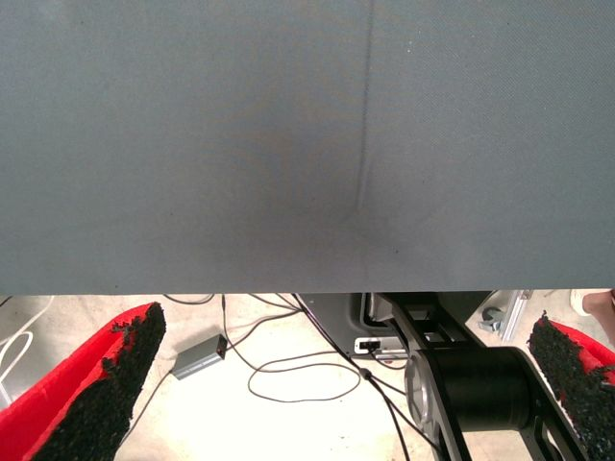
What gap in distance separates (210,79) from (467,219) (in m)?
0.192

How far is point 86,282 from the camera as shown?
269mm

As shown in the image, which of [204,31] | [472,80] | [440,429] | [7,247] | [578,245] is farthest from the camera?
[440,429]

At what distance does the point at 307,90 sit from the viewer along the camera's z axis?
218 millimetres

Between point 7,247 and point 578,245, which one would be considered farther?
point 578,245

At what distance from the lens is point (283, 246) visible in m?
0.265

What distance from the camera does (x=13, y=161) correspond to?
227 millimetres

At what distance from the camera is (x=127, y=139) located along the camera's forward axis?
0.736ft

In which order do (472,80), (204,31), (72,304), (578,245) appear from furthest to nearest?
1. (72,304)
2. (578,245)
3. (472,80)
4. (204,31)

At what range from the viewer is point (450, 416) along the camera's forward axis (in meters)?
0.485

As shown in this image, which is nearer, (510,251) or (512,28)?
(512,28)

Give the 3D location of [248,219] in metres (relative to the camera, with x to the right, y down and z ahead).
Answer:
(-0.044, -0.011, 0.254)

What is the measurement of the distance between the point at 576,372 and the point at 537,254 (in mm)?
231

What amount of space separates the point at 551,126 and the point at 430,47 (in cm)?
9.7

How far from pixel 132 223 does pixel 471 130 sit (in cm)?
22.9

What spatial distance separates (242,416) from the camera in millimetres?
1640

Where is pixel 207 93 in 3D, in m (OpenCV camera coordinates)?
(-0.062, -0.082, 0.215)

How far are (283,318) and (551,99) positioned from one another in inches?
49.90

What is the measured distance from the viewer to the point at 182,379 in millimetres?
1439

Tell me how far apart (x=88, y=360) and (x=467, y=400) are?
1.849 feet

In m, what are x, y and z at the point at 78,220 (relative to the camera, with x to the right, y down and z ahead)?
(-0.156, -0.010, 0.246)

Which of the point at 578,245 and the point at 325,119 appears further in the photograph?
the point at 578,245

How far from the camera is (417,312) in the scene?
0.865 meters
